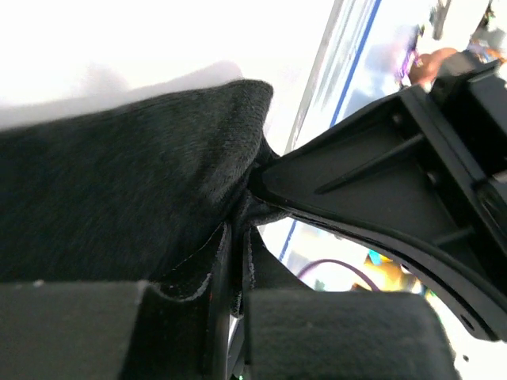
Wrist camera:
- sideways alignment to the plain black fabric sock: 3.2 cm to the left
